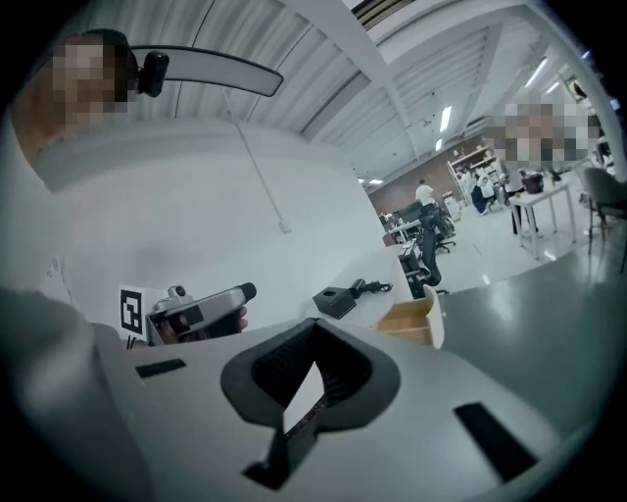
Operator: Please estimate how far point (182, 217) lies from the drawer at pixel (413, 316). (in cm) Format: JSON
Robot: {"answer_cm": 141.7}
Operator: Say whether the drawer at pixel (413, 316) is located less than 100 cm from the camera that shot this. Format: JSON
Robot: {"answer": true}
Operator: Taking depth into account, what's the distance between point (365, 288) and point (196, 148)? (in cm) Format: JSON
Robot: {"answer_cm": 149.5}
